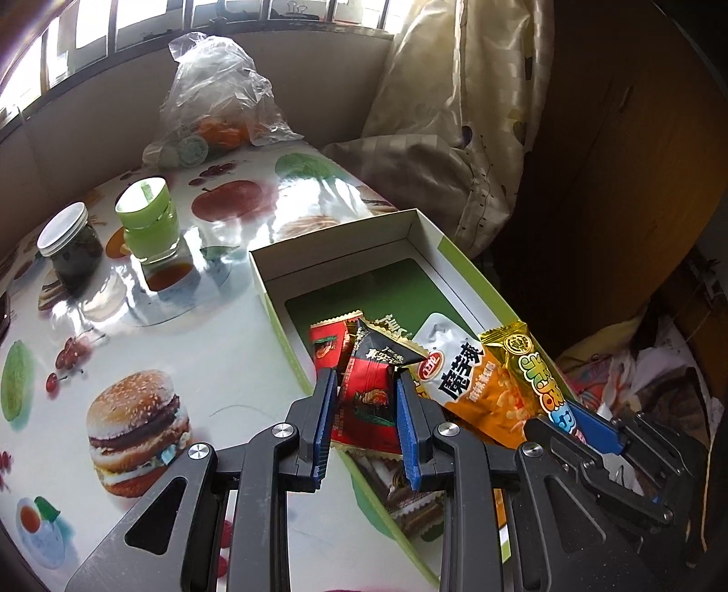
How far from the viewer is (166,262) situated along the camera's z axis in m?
0.205

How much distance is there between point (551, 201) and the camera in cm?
62.7

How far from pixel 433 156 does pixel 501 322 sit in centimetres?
42.4

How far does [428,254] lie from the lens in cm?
23.8

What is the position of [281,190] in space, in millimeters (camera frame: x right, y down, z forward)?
(-90, -130, 286)

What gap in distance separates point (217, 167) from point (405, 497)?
1.320 feet

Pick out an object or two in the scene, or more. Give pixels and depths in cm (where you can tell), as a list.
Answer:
- clear plastic bag (219, 100)
- green-lidded jar (148, 219): 17.0 cm
- fruit-print tablecloth (137, 346): 15.6 cm
- white-lidded jar (68, 246)

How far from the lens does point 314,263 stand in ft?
0.698

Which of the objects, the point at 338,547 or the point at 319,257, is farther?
the point at 319,257

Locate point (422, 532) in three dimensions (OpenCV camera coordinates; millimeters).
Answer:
(34, 129, 119)

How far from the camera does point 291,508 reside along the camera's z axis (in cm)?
12.2

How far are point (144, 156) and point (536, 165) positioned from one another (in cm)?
85.9

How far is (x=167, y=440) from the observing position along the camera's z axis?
12.7 centimetres

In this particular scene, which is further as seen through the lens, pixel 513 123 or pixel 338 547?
pixel 513 123

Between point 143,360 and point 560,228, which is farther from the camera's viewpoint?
point 560,228

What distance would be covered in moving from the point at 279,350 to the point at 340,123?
0.561m

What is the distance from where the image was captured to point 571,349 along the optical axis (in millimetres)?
683

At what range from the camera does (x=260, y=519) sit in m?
0.043
